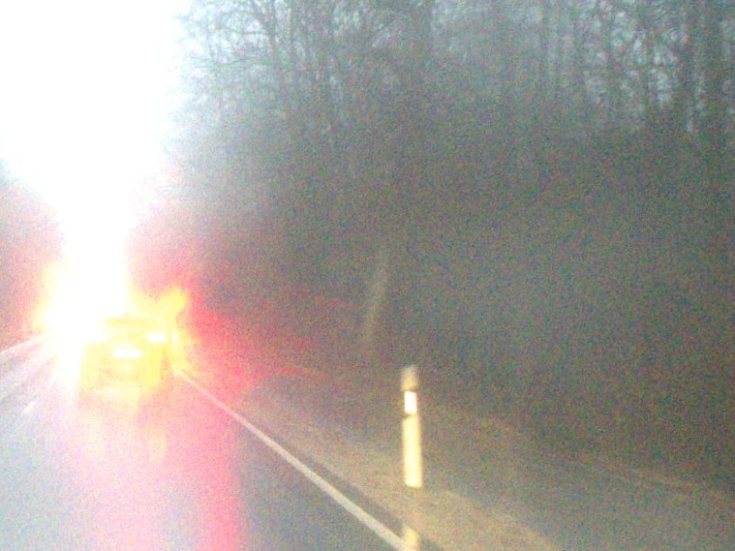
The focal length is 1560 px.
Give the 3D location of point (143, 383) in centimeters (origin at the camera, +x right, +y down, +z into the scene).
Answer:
(-396, 184, 2752)

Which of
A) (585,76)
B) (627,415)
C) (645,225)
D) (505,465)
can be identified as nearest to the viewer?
(505,465)

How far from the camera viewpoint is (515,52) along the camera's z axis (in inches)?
1252

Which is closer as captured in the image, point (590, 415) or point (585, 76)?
point (590, 415)

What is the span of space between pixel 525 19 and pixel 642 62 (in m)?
5.54

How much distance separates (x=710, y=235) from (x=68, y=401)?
1551cm

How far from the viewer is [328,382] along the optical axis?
14.5 metres

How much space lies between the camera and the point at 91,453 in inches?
1068

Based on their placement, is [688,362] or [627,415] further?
[688,362]

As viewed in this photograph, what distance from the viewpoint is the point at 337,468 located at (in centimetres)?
1673

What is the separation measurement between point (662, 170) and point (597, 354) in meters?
8.53

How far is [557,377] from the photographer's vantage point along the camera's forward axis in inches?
1202

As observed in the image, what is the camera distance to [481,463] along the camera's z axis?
14453 mm

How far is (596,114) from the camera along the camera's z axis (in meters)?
32.0

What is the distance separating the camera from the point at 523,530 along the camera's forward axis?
12375 mm

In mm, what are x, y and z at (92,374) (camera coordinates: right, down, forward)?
(-4838, 1652, 27220)

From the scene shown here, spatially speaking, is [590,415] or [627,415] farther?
[590,415]

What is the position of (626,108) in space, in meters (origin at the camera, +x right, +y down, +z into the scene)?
(5.21, -3.23, 32.98)

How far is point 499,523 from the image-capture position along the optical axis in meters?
12.5

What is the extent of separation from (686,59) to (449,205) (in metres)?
6.35

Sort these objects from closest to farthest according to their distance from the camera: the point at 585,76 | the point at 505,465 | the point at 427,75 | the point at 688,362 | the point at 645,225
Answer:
the point at 505,465 < the point at 688,362 < the point at 585,76 < the point at 645,225 < the point at 427,75

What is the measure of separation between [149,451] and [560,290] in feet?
34.7

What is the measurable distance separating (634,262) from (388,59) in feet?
29.4
